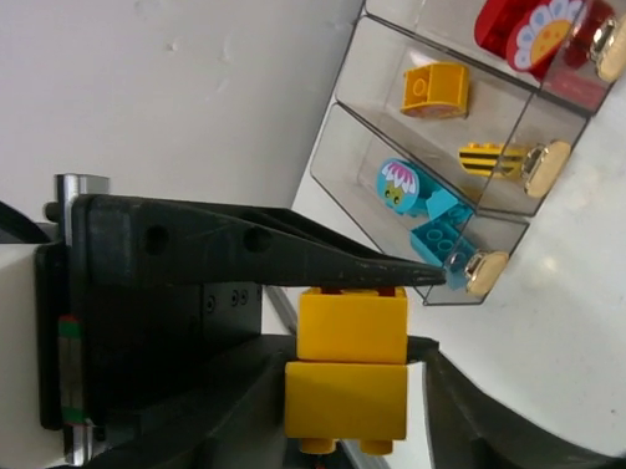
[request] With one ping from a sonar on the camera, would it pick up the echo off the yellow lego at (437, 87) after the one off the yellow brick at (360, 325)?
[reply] Yes.
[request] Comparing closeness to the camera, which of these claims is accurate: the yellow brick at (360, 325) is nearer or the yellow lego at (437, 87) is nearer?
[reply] The yellow brick is nearer.
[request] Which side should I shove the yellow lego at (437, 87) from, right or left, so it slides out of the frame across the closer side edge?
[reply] Left.
